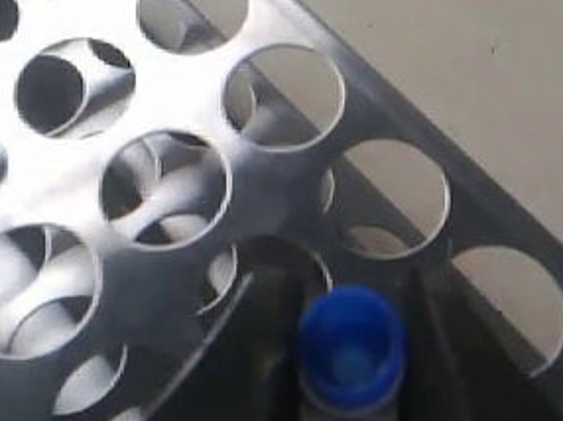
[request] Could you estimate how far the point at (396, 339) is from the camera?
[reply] approx. 4.3 in
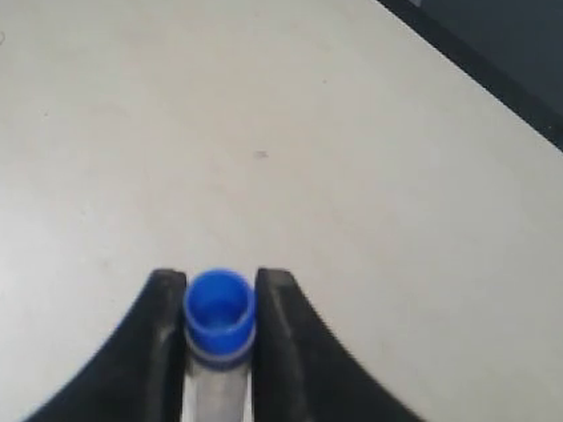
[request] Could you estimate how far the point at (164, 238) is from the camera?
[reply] approx. 14.2 in
